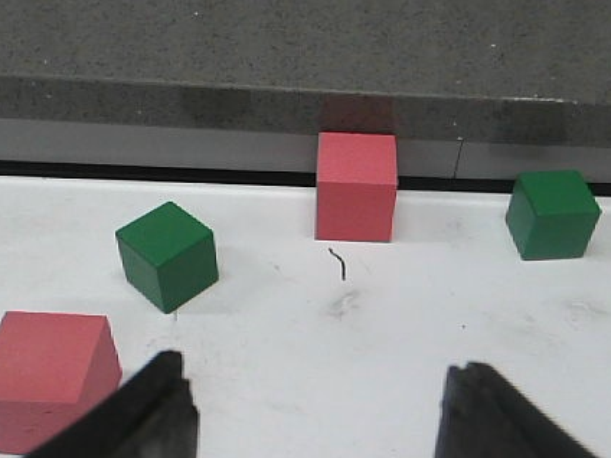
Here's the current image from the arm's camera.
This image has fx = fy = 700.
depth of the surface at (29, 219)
around 567 millimeters
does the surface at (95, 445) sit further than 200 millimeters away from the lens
no
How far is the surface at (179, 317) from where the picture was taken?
around 495 millimeters
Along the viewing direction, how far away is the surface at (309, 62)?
around 562 millimeters
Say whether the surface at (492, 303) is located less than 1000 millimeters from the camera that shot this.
yes
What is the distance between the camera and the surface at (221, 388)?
around 453 millimeters
